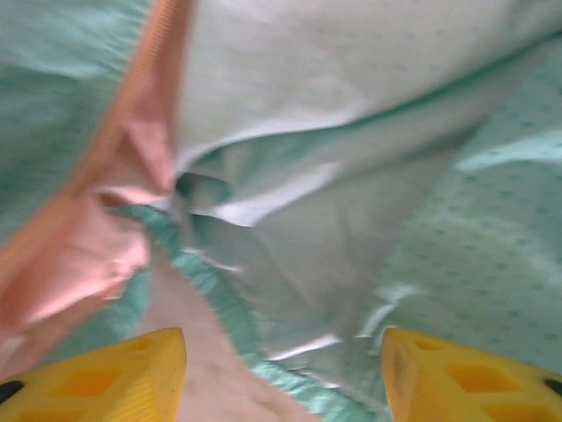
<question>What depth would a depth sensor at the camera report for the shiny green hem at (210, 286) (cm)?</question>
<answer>approximately 19.8 centimetres</answer>
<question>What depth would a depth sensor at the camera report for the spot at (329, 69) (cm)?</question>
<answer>approximately 11.3 centimetres</answer>
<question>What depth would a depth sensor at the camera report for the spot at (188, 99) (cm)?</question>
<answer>approximately 13.3 centimetres</answer>
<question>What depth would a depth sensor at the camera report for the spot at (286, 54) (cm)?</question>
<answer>approximately 11.4 centimetres</answer>
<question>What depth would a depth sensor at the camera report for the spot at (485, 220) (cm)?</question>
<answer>approximately 9.7 centimetres</answer>
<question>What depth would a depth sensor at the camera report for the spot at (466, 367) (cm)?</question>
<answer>approximately 7.1 centimetres</answer>
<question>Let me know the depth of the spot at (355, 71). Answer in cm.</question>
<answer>approximately 11.1 centimetres</answer>
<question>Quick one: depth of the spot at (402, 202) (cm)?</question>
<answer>approximately 12.9 centimetres</answer>
